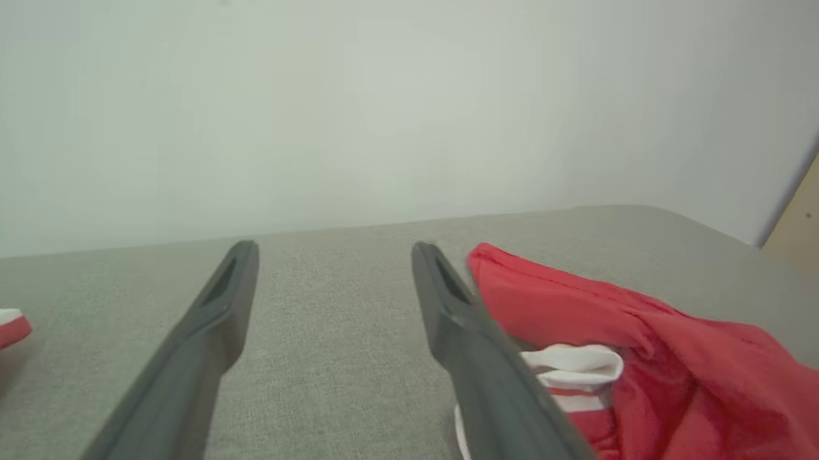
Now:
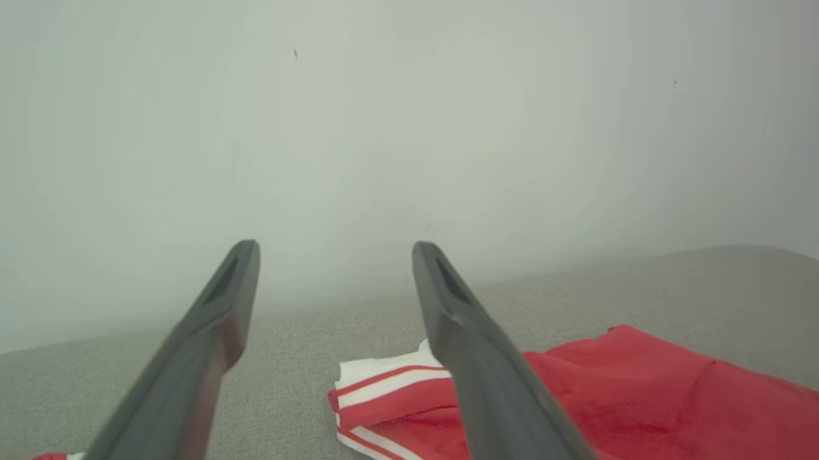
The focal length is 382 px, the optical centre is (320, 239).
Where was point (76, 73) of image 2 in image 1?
[2, 6]
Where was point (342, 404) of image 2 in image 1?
hidden
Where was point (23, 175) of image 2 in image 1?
out of view
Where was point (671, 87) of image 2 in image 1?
[569, 54]
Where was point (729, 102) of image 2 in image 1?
[623, 72]
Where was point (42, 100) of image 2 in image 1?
out of view
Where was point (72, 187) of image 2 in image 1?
[0, 119]
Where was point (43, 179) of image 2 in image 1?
out of view
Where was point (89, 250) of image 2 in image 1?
[18, 183]
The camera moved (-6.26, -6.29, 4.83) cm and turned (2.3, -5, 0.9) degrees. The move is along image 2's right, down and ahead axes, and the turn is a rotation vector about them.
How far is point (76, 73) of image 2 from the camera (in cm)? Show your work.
Match in image 1: (2, 6)
Lens distortion: too large to triangulate
Depth by eye ≈ 41.2 cm
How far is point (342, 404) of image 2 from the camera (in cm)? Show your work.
Match in image 1: hidden, so can't triangulate
Depth by eye ≈ 22.5 cm
